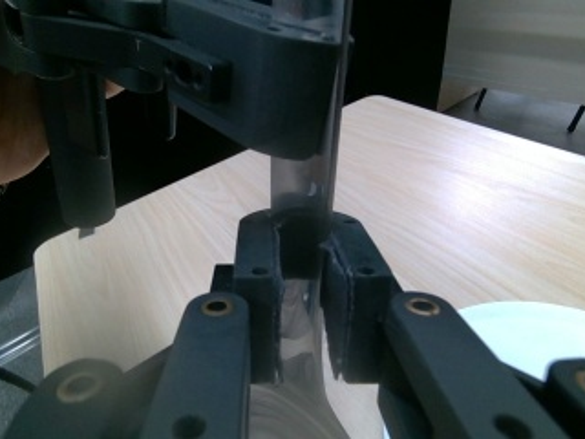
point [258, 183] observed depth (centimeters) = 54.5
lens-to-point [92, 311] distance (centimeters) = 39.4
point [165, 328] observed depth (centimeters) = 36.3
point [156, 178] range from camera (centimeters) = 104.1
